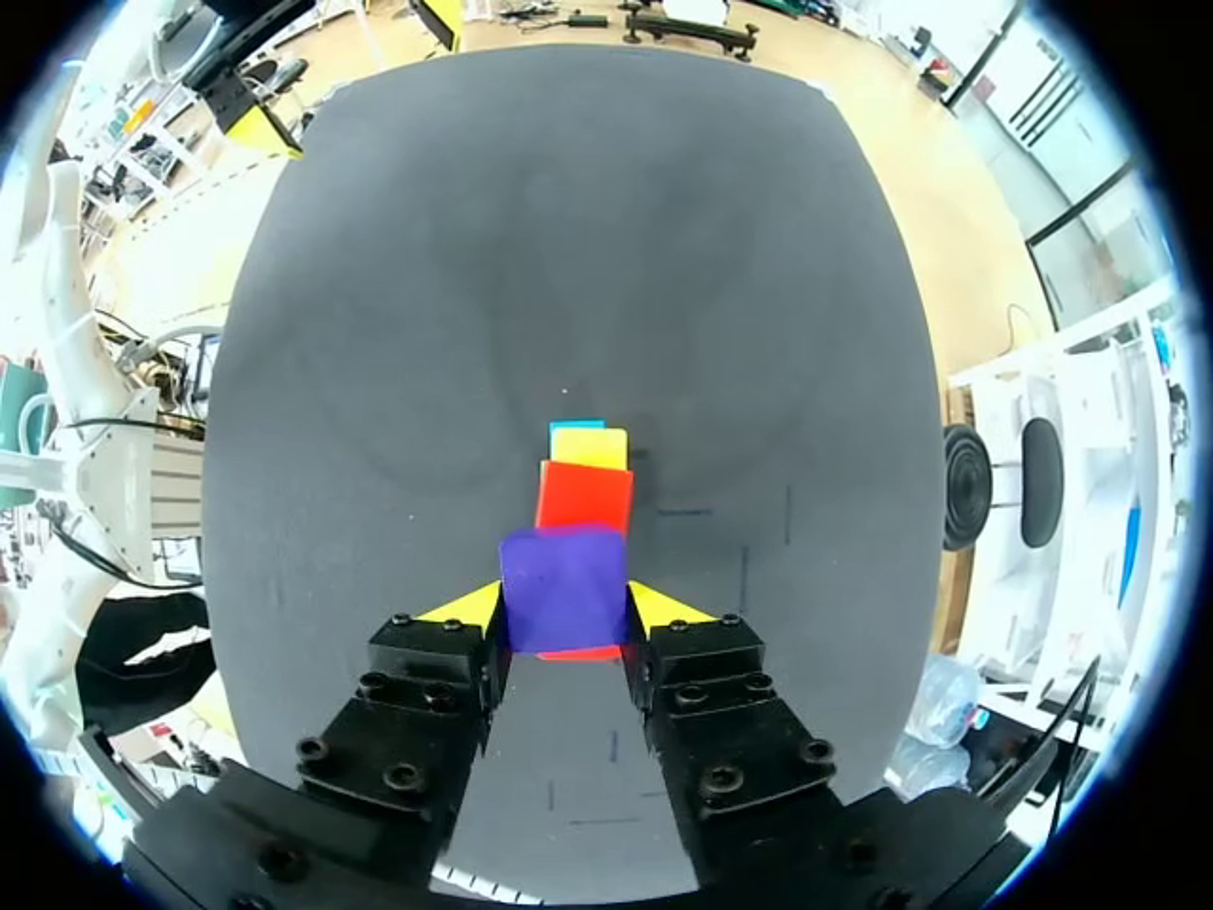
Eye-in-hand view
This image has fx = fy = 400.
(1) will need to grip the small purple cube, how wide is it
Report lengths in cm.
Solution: 3 centimeters
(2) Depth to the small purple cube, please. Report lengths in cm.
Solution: 10 centimeters
